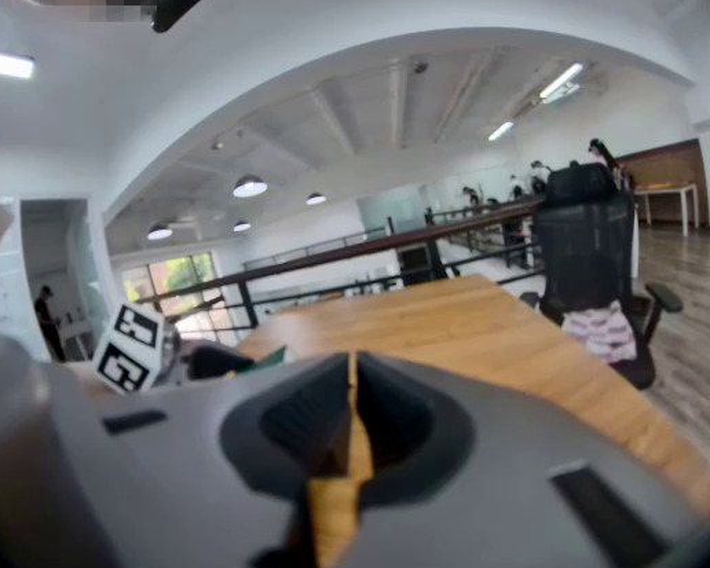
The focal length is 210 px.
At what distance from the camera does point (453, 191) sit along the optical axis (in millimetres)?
5571

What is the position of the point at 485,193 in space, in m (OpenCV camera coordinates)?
(4.018, -2.671, 5.366)

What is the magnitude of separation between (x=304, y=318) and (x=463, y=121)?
6289 millimetres

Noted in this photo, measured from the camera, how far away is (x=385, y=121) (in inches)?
165.16

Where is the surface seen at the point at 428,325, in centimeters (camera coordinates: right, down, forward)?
(20.9, 12.1, 58.0)

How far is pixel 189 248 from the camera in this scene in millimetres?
5107

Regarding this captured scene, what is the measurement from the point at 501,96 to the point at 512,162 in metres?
2.574

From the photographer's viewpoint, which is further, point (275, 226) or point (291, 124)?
point (275, 226)

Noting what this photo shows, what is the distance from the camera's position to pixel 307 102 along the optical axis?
289.7 cm

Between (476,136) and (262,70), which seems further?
(476,136)

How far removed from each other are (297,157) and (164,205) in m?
3.985

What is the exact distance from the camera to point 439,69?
231.5 cm

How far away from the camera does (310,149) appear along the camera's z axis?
4727 mm

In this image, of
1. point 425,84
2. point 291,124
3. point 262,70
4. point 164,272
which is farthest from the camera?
point 164,272

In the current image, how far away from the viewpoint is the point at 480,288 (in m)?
0.706

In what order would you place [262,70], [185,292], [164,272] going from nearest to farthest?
1. [262,70]
2. [185,292]
3. [164,272]

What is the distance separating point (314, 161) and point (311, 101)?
2649mm

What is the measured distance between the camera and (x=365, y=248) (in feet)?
3.681

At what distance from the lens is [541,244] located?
789 mm

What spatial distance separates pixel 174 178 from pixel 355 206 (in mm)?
5089

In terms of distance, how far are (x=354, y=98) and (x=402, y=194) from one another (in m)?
3.413

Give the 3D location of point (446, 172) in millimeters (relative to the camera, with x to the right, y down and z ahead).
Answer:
(2824, -3326, 5456)

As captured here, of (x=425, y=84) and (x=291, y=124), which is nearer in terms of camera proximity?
(x=425, y=84)
